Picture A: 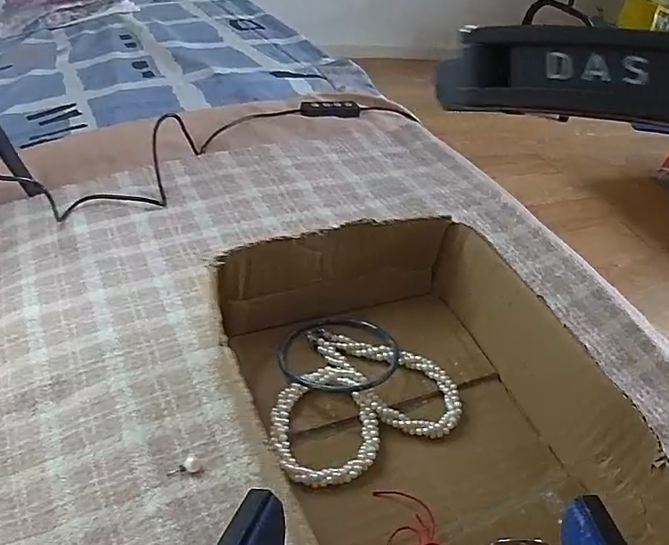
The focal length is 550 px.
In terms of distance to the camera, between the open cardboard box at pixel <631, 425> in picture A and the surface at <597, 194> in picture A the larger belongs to the surface at <597, 194> in picture A.
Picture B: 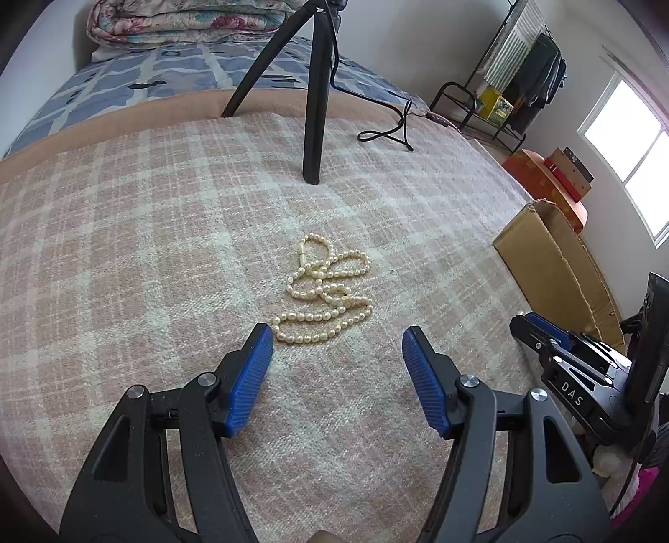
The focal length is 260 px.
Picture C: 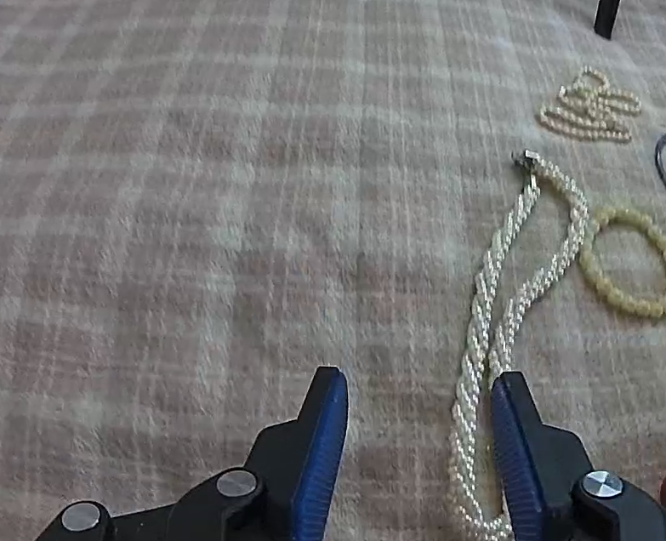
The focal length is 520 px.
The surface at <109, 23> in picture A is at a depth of 93.6 centimetres.
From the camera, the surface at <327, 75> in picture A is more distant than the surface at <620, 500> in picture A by 52.2 centimetres.
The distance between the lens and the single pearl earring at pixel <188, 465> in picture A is 25.8 centimetres.
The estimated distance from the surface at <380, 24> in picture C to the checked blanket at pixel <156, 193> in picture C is 17.5 centimetres.
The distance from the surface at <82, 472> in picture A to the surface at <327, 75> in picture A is 65.4 centimetres.
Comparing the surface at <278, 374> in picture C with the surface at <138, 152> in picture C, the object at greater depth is the surface at <138, 152> in picture C.
